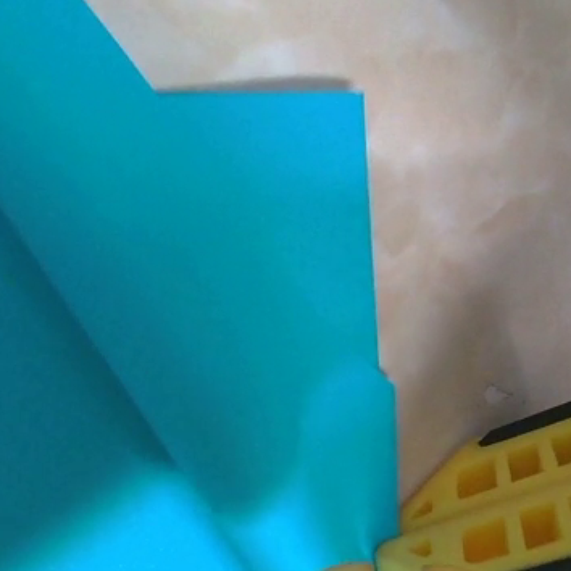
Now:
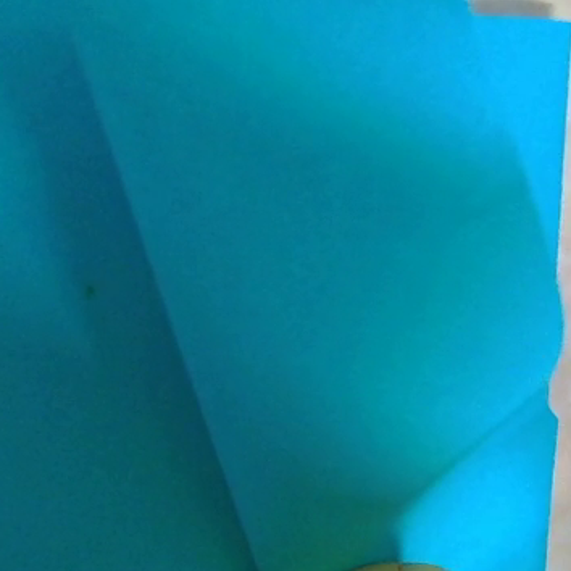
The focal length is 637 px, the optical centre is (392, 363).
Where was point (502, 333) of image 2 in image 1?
[333, 313]
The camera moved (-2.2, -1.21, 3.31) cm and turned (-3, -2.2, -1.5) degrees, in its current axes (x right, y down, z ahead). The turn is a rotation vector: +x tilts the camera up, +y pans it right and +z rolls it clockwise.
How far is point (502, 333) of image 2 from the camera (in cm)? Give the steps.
In image 1: (333, 313)
Lens distortion: small
With the camera's turn undone = (333, 313) rotated by (3, 2.2, 1.5) degrees = (359, 278)
Shift in x = 359 - 502 = -143 px
Pixels from centre = 359 - 392 = -33 px
Depth = (focal length × move right - pixels from centre × move ahead) / shift = (637 × (-2.2) - (-33) × 3.31) / (-143) = (-1401.4 - (-109.23)) / (-143) = -1292.17 / (-143) = 9.0 cm
